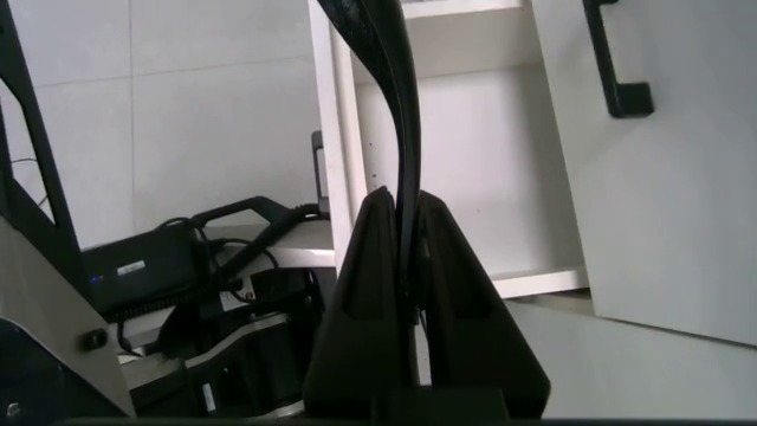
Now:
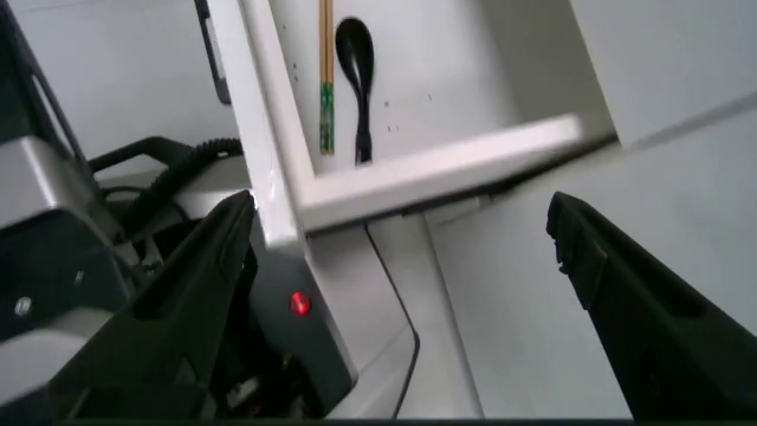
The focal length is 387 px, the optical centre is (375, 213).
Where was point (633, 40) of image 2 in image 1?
[599, 252]
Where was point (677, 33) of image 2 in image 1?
[620, 264]
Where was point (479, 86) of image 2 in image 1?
[517, 205]
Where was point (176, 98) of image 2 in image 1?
[275, 150]
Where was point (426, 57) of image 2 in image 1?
[476, 177]
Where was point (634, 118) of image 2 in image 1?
[598, 299]
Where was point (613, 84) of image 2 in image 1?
[588, 270]
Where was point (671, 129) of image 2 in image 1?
[615, 318]
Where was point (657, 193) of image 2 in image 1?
[607, 352]
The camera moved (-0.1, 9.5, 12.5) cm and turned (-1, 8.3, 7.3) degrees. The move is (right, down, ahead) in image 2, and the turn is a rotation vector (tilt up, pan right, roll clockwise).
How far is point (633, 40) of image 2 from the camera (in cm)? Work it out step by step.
Same point in image 1: (599, 252)
Lens distortion: small
Corrected for the turn = (599, 252) rotated by (1, -8.3, -7.3) degrees = (532, 219)
Parallax in y = 219 - 40 = 179 px
Pixels from centre = 219 - 213 = 6 px
Depth = (focal length · move down - pixels from centre · move ahead) / parallax = (387 · 9.5 - 6 · 12.5) / 179 = (3676.5 - 75) / 179 = 3601.5 / 179 = 20.1 cm
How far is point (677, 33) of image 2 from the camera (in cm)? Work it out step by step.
Same point in image 1: (620, 264)
Lens distortion: small
Corrected for the turn = (620, 264) rotated by (1, -8.3, -7.3) degrees = (551, 228)
Parallax in y = 228 - 33 = 195 px
Pixels from centre = 228 - 213 = 15 px
Depth = (focal length · move down - pixels from centre · move ahead) / parallax = (387 · 9.5 - 15 · 12.5) / 195 = (3676.5 - 187.5) / 195 = 3489 / 195 = 17.9 cm
